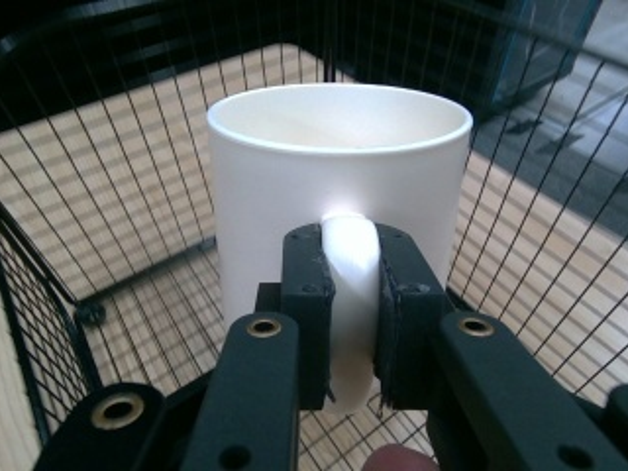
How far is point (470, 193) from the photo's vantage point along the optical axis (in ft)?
1.12

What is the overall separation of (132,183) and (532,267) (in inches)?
12.49

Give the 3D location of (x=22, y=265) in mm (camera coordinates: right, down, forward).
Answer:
(-157, 16, 227)

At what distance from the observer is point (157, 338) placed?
25.5 cm

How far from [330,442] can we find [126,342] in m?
0.13

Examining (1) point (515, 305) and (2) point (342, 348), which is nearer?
(2) point (342, 348)

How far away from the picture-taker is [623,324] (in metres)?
0.26

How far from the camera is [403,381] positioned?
3.06 inches

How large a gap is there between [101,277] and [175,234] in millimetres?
59

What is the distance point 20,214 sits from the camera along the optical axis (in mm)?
330

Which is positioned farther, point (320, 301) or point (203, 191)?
point (203, 191)

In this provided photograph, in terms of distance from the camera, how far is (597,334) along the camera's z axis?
25.2cm

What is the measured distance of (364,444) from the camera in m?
0.21

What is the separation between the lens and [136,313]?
0.27 meters

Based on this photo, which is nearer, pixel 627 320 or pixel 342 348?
pixel 342 348

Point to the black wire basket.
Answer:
[22,295]

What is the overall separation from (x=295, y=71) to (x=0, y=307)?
1.211 ft

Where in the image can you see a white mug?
(338, 185)

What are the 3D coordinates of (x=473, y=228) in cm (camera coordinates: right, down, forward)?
(11.8, -0.5, 31.5)
